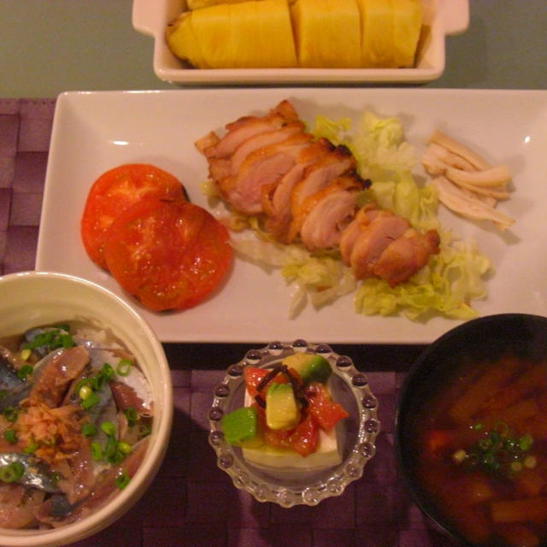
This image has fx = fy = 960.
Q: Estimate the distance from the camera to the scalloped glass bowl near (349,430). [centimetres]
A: Estimated at 54.4 centimetres.
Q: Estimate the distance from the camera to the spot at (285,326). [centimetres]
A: Estimated at 60.5 centimetres.
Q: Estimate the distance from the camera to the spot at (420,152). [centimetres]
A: Estimated at 66.3 centimetres.
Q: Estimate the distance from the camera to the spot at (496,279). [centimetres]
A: Estimated at 62.7 centimetres.
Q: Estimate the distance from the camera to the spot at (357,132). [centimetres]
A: Estimated at 66.2 centimetres.
